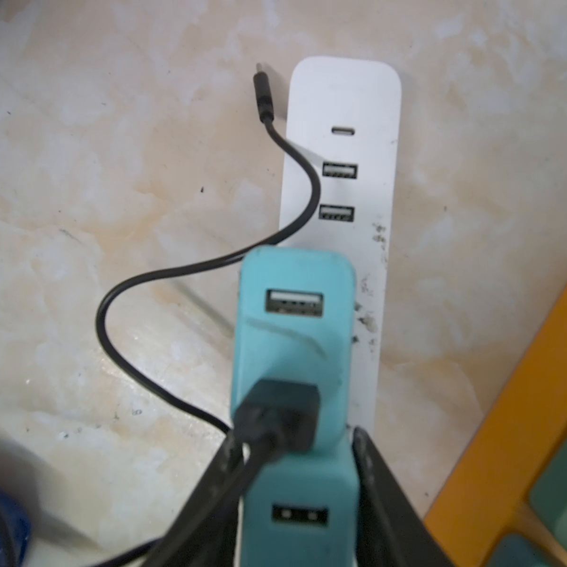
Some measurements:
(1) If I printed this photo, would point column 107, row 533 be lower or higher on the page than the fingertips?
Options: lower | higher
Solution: lower
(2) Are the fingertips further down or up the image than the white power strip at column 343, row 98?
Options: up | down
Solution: down
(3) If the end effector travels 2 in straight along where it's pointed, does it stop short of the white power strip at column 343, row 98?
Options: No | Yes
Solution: Yes
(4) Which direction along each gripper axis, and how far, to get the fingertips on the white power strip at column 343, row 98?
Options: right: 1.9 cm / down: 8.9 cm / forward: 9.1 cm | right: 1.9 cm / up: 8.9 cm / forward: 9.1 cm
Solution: right: 1.9 cm / up: 8.9 cm / forward: 9.1 cm
